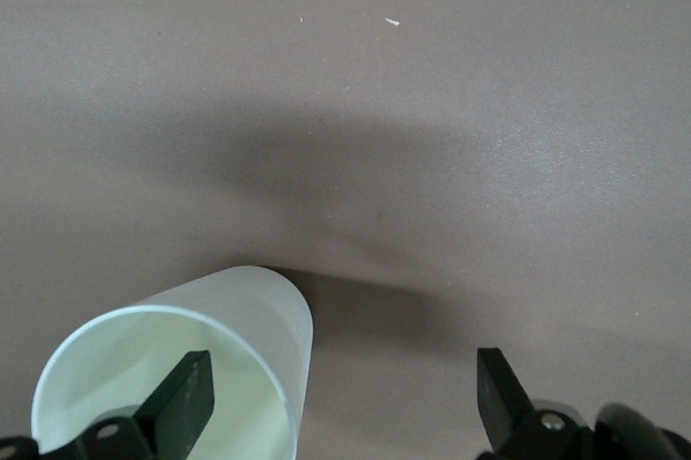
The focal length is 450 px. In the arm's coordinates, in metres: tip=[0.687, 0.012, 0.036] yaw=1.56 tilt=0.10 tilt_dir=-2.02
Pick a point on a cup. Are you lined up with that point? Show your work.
Cup: pixel (244, 314)
Where the gripper would land: (356, 318)
Error right in the image ≈ -0.027 m
Error up in the image ≈ 0.025 m
Image right, in the arm's axes = (cos(yaw), sin(yaw)) = (cos(1.56), sin(1.56)) = (0.011, 1.000)
Image up, in the arm's axes = (-sin(yaw), cos(yaw)) = (-1.000, 0.011)
Move = error right × image right + error up × image up = -0.027 × (0.011, 1.000) + 0.025 × (-1.000, 0.011) = (-0.025, -0.027) m
Goal = tip + move = (0.687, 0.012) + (-0.025, -0.027) = (0.662, -0.015) m
Distance to move = √((-0.025)² + (-0.027)²) = 0.037 m
Lined up (within 0.02 m)? 0.037 ≥ 0.02, so no
